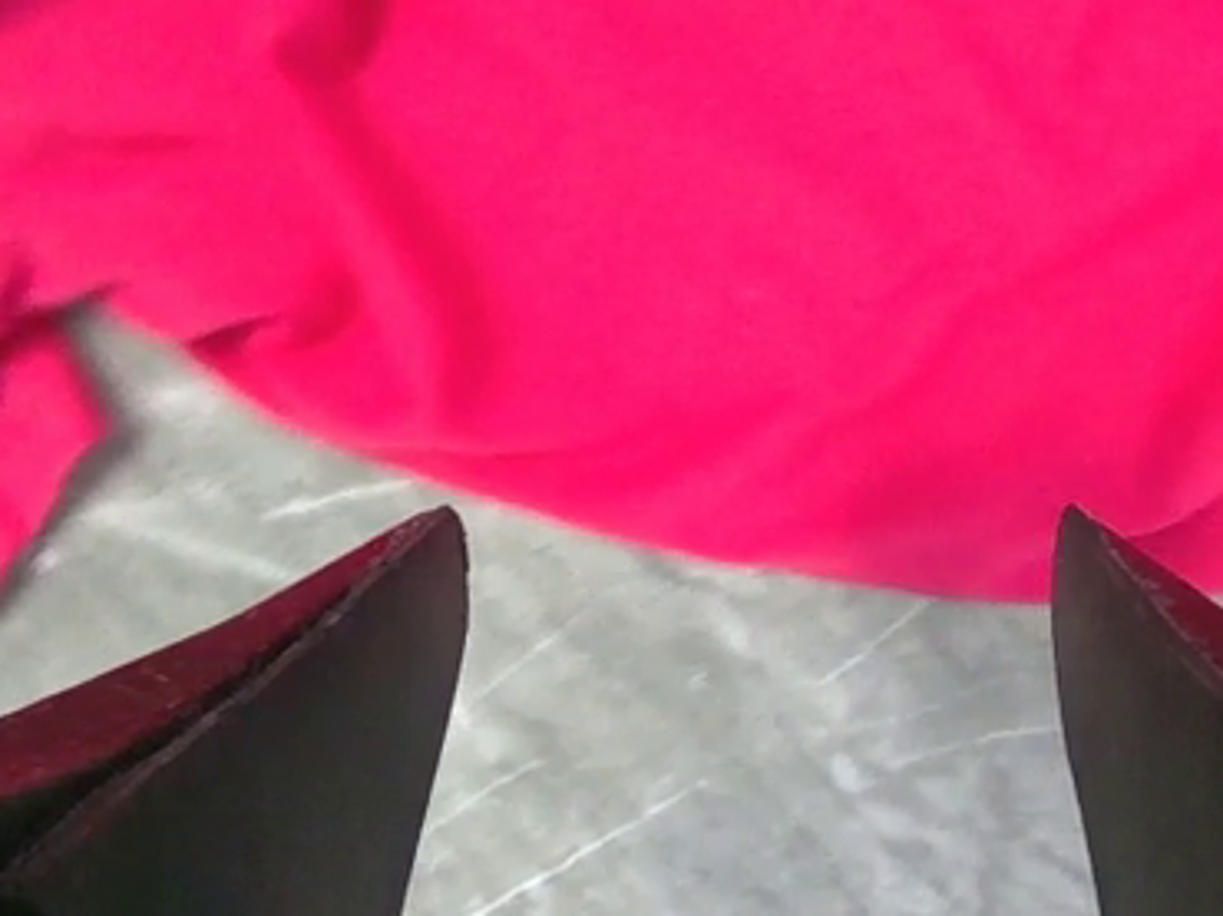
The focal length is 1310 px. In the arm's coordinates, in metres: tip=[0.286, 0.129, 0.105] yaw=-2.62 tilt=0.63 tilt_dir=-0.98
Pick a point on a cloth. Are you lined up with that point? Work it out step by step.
Cloth: pixel (814, 84)
Spot straight below the gripper: (802, 356)
Error right in the picture: about 0.003 m
Error up in the picture: about 0.049 m
Picture right, in the arm's axes = (cos(yaw), sin(yaw)) = (cos(-2.62), sin(-2.62)) = (-0.867, -0.498)
Picture up, in the arm's axes = (-sin(yaw), cos(yaw)) = (0.498, -0.867)
Move = error right * picture right + error up * picture up = 0.003 * (-0.867, -0.498) + 0.049 * (0.498, -0.867) = (0.022, -0.044) m
New position = tip + move = (0.286, 0.129) + (0.022, -0.044) = (0.308, 0.085) m
Length of the move = sqrt(0.022^2 + (-0.044)^2) = 0.049 m
Lined up (within 0.02 m)? 0.049 >= 0.02, so no
